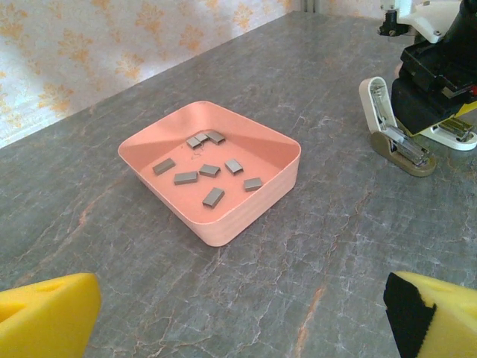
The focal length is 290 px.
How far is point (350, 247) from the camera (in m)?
0.243
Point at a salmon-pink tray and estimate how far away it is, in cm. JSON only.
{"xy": [240, 218], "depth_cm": 25.4}
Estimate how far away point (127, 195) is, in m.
0.340
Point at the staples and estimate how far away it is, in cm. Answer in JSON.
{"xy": [209, 170], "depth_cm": 33.5}
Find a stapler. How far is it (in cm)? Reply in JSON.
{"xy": [393, 133], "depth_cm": 30.4}
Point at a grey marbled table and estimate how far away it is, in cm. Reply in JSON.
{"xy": [335, 239], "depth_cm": 25.2}
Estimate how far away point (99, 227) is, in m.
0.312
